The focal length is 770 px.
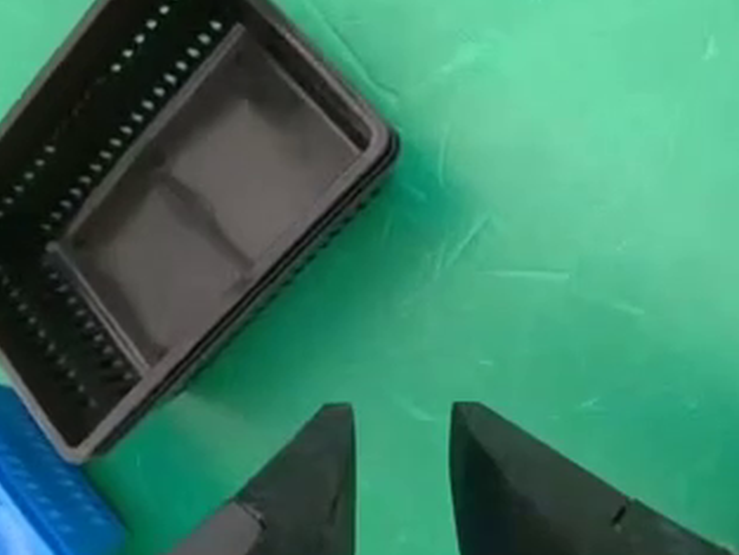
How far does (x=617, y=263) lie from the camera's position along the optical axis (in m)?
0.264

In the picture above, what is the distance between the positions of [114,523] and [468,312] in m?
0.169

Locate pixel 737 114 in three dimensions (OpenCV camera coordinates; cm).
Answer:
(11.9, -5.2, 25.5)

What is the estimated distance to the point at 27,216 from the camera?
11.73 inches

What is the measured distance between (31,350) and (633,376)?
0.693 feet

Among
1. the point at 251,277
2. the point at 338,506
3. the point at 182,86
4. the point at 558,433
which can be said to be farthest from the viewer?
the point at 182,86

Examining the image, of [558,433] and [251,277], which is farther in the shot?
[558,433]

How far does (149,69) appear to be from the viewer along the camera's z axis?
0.287 meters

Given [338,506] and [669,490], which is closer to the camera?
[338,506]

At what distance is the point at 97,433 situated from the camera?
0.809 ft

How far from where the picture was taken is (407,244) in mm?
286

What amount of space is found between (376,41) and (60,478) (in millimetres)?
218

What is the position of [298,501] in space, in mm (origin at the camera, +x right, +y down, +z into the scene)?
(-7, 21, 72)

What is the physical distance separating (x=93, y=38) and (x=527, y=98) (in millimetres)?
153

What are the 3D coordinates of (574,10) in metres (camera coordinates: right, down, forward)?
(0.071, -0.092, 0.273)

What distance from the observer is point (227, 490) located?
0.302m

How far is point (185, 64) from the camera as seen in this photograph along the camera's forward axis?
0.295 metres

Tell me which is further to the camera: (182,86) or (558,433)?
(182,86)

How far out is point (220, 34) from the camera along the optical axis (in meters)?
0.294

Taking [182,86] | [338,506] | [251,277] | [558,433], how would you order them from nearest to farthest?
1. [338,506]
2. [251,277]
3. [558,433]
4. [182,86]

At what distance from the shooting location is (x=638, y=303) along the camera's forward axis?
0.261 meters

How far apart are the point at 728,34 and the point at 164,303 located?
0.225 metres

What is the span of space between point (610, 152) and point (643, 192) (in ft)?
0.058
